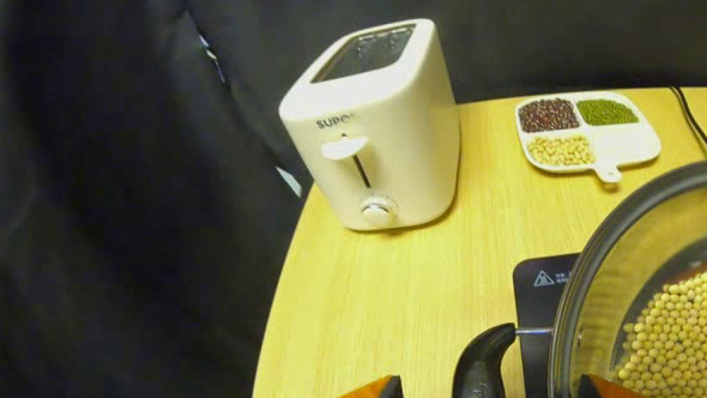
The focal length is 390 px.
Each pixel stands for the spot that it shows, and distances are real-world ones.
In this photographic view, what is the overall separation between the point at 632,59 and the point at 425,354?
1.551ft

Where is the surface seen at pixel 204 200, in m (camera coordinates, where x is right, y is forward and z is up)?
(-0.226, 0.543, 0.001)

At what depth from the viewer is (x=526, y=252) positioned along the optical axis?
293 millimetres

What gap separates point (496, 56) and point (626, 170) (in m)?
0.23

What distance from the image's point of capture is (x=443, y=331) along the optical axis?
0.27m

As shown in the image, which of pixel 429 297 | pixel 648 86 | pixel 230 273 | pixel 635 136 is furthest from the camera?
pixel 230 273

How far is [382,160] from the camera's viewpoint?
11.70 inches

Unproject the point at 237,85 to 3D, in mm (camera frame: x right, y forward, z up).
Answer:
(-191, 559, 194)

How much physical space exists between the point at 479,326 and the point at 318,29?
442 millimetres

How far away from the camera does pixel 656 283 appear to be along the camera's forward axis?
6.52 inches

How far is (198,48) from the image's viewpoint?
50.3cm

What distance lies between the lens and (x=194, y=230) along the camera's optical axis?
20.70 inches

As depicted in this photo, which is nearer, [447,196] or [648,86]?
[447,196]

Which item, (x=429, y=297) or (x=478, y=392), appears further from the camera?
(x=429, y=297)

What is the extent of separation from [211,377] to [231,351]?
60 mm

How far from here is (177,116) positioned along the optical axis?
1.638 ft

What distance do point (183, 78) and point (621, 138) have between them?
1.890ft

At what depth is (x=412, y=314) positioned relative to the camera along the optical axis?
28.8cm

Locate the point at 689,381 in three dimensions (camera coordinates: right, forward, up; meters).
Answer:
(0.168, 0.122, -0.113)

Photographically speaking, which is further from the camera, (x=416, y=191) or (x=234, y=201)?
(x=234, y=201)

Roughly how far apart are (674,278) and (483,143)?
11.59 inches

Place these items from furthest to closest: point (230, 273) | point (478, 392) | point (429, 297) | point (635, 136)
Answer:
point (230, 273), point (635, 136), point (429, 297), point (478, 392)

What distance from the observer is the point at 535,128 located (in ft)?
1.29
